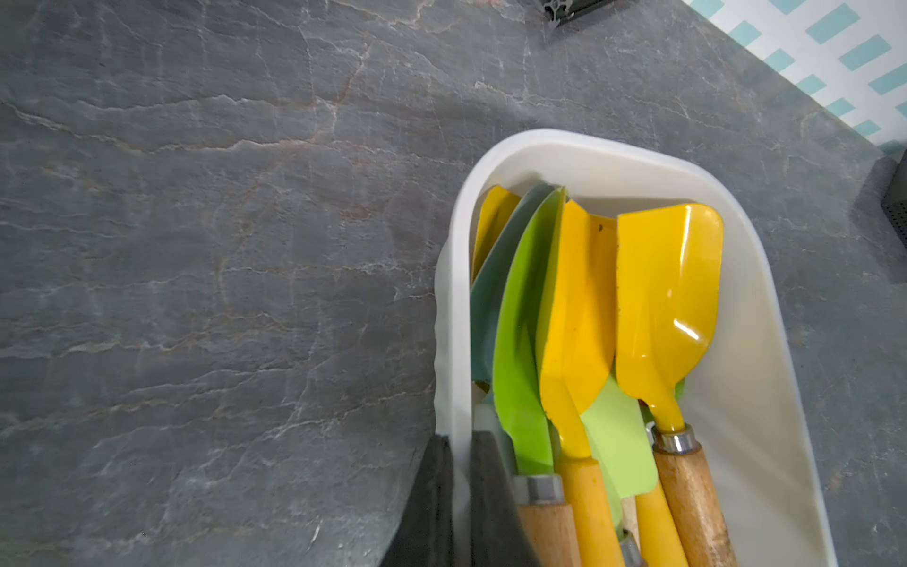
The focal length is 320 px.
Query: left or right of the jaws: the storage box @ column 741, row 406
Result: Right
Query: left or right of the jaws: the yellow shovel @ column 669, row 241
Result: Right
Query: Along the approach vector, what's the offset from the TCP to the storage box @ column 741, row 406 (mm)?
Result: 59 mm
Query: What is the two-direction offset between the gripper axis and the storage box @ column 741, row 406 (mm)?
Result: Right: 153 mm, down: 46 mm
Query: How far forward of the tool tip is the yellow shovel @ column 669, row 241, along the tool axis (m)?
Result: 0.084 m
